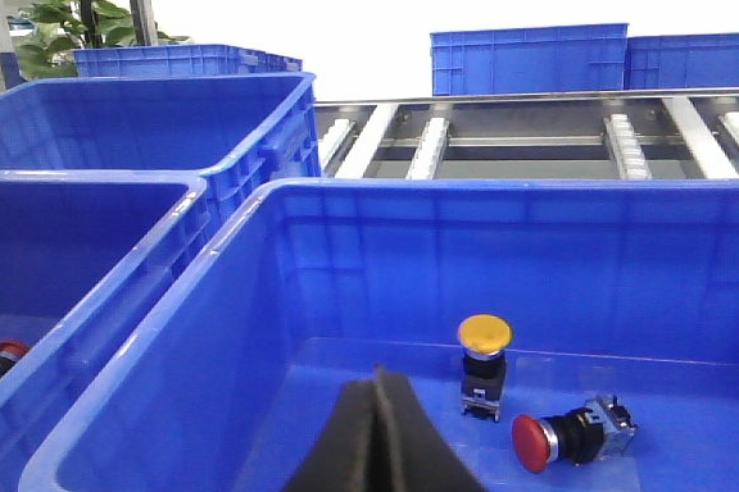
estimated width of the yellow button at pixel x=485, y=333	3.9 cm
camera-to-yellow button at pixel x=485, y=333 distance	46.1 cm
